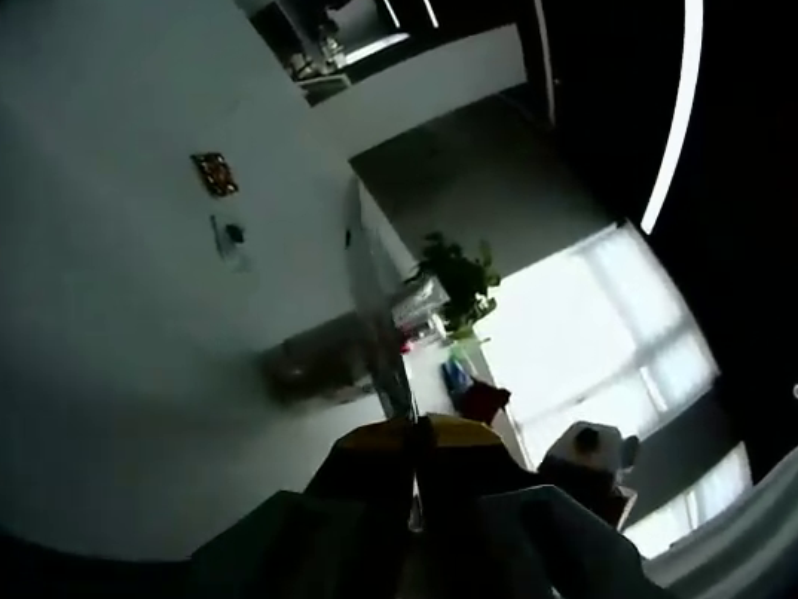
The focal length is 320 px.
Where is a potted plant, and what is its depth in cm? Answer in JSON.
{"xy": [467, 278], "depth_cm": 108.3}
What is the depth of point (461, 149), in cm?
338.6
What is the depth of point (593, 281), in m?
2.427
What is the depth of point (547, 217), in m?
2.787
